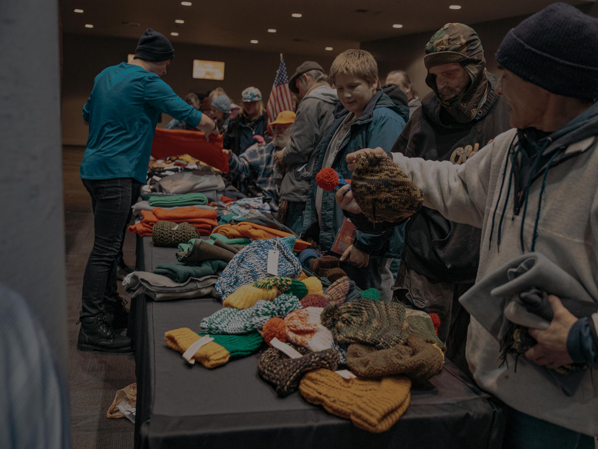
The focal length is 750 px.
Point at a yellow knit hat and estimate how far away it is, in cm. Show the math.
Position in the image: (359, 398)
Edge pixels: (299, 386), (406, 406)
Size in pixels = √((406 − 299)² + (406 − 386)²) = 109 px
Actual size ≈ 21.7 cm
Distance = focal length × actual size ÷ size in pixels = 750 × 21.7 ÷ 109 = 149.3 cm
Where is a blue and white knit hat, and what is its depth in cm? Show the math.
Position in the image: (249, 316)
Edge pixels: (202, 328), (299, 302)
Size in pixels = √((299 − 202)² + (328 − 302)²) = 100 px
Actual size ≈ 24.1 cm
Distance = focal length × actual size ÷ size in pixels = 750 × 24.1 ÷ 100 = 180.8 cm
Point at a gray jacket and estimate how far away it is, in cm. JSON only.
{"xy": [585, 244], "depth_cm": 141.9}
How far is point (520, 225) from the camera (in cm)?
150.8
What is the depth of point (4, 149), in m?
0.98
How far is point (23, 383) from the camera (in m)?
1.02
